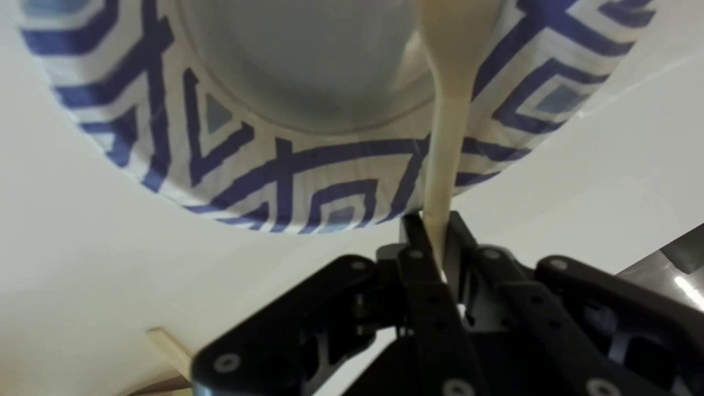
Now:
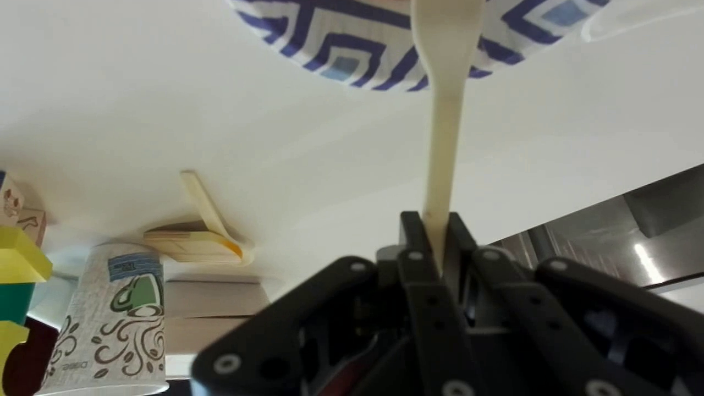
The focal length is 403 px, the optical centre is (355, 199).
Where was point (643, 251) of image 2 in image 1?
[686, 284]
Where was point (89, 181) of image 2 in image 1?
[40, 360]
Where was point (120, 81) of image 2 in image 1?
[46, 255]
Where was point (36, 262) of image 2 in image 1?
out of view
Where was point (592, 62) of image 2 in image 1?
[589, 135]
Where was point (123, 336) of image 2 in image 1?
out of view
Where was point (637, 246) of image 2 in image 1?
[677, 280]
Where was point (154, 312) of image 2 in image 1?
out of view
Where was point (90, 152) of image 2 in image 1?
[32, 331]
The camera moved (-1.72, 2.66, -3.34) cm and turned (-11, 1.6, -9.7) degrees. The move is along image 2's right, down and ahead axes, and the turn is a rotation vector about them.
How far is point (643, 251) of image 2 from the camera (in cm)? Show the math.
Same point in image 1: (686, 284)
Lens distortion: small
Corrected for the turn = (686, 284) rotated by (11, -1.6, 9.7) degrees = (646, 255)
Shift in y = 255 - 251 = 4 px, too small to triangulate
Depth ≈ 329.1 cm
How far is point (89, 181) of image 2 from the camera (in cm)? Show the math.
Same point in image 1: (40, 360)
Lens distortion: small
Corrected for the turn = (40, 360) rotated by (11, -1.6, 9.7) degrees = (20, 225)
Shift in x = 20 - 89 = -69 px
Pixels from centre = 20 - 355 = -335 px
Depth = (focal length · move right - pixels from centre · move ahead) / shift = (403 · (-1.72) - (-335) · (-3.34)) / (-69) = (-693.16 - 1118.9) / (-69) = -1812.06 / (-69) = 26.3 cm
